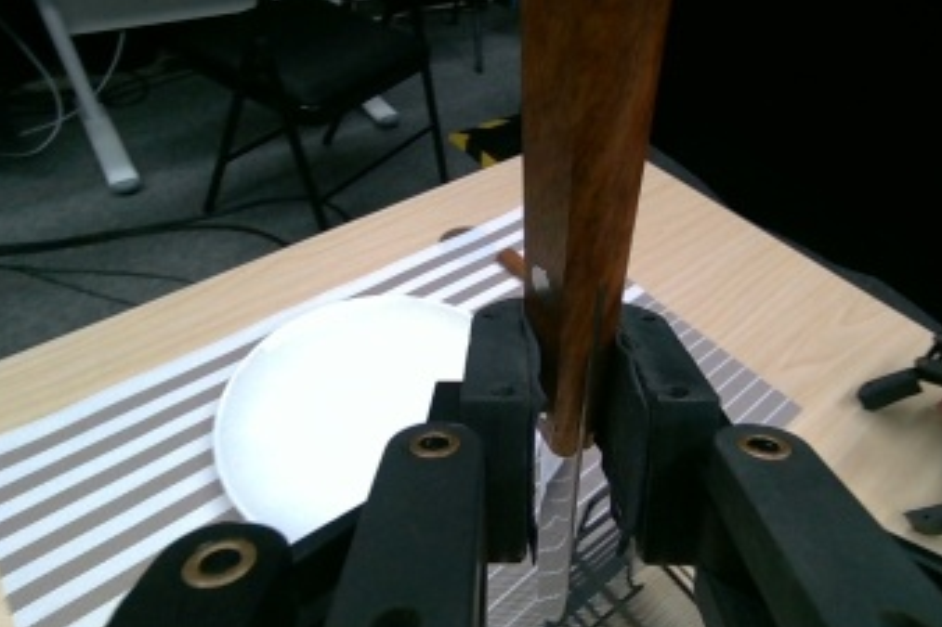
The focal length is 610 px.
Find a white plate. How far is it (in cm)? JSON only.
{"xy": [330, 388], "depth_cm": 40.5}
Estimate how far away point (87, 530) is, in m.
0.330
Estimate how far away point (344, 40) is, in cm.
128.7
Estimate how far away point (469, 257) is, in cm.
51.8
